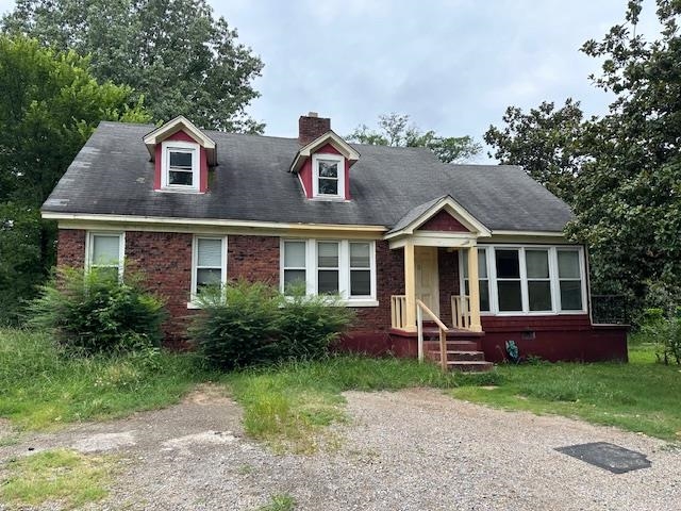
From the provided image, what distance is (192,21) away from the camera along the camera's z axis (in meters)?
28.5

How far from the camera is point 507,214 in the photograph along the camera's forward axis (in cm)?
1343

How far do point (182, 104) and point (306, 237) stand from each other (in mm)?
16353

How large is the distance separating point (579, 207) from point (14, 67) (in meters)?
18.5

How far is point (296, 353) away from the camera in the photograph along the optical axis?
9.89m

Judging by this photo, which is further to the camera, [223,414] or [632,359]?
[632,359]

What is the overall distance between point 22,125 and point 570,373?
1839 centimetres

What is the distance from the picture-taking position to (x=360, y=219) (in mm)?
12148

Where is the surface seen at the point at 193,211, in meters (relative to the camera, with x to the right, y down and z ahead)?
(-3.45, -1.03, 11.19)

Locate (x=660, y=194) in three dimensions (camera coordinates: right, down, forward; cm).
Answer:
(547, -105, 819)

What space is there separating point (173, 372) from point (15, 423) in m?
3.08

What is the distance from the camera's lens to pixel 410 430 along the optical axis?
591 centimetres

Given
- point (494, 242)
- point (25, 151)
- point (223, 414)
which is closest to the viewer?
point (223, 414)

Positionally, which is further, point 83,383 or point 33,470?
point 83,383

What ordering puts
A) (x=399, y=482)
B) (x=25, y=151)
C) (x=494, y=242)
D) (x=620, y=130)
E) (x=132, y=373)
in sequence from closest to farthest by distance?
(x=399, y=482)
(x=132, y=373)
(x=620, y=130)
(x=494, y=242)
(x=25, y=151)

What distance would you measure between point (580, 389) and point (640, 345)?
46.1 ft

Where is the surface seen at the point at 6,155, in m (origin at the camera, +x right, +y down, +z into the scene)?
(-11.88, -3.54, 17.03)

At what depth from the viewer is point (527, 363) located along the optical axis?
1215 centimetres

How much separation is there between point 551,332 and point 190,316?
9159mm

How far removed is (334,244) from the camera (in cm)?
1222

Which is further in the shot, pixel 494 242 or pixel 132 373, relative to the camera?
pixel 494 242

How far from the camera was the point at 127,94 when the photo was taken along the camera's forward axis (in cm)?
1995

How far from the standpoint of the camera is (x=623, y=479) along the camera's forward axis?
439 centimetres
